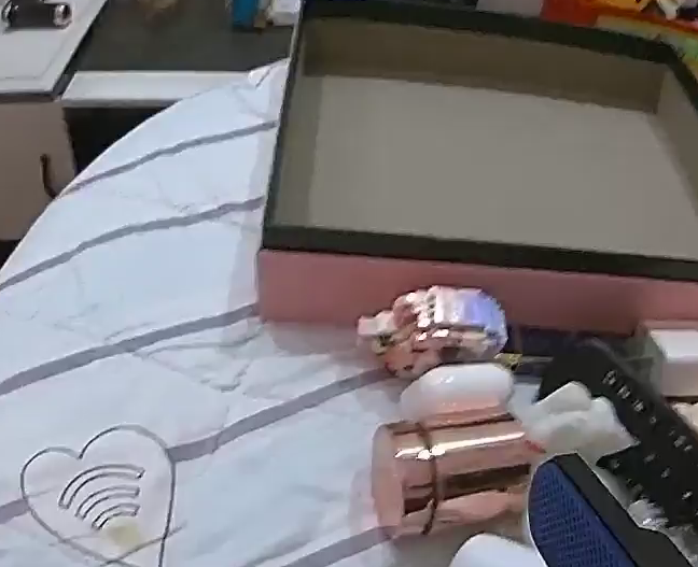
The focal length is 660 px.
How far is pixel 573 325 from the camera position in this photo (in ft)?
1.03

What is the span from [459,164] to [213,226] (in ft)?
0.51

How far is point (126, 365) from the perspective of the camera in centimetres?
28.8

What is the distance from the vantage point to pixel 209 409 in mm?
279

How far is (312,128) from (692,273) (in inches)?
9.56

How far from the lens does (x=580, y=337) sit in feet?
1.02

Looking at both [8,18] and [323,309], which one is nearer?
[323,309]

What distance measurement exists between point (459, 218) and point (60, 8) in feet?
3.08

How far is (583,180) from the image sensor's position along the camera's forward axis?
0.41 metres

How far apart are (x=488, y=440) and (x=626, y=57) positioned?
34.6 cm

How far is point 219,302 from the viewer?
31.9 cm

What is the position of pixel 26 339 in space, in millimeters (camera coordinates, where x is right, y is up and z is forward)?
(-153, -28, 291)

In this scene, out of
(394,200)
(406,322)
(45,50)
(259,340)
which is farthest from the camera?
(45,50)

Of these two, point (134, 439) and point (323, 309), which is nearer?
point (134, 439)

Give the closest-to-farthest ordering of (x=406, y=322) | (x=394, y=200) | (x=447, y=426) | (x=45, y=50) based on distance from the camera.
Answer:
(x=447, y=426) → (x=406, y=322) → (x=394, y=200) → (x=45, y=50)

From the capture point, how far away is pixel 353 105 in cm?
43.4

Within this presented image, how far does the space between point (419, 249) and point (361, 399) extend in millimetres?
71

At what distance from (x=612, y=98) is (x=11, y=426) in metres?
0.46

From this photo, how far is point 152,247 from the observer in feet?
1.10

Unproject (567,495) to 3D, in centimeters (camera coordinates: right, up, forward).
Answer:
(3.7, -3.4, 10.2)

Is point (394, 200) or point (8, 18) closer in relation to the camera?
point (394, 200)

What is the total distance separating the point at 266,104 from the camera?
16.94 inches

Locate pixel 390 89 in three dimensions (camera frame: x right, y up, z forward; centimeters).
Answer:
(3.1, 13.5, 45.1)
